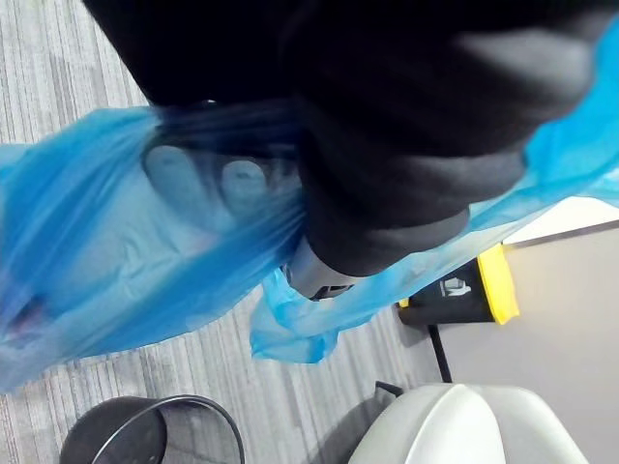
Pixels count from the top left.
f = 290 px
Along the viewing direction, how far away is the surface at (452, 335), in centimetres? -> The camera is 154.6 centimetres from the surface at (452, 335).
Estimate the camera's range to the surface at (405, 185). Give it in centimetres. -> 6.1 centimetres.
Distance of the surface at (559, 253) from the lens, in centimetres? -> I'd estimate 123.5 centimetres.
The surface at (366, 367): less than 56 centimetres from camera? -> no
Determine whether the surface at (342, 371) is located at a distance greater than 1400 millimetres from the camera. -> no
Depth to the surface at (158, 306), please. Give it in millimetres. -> The surface at (158, 306) sits about 101 millimetres away.
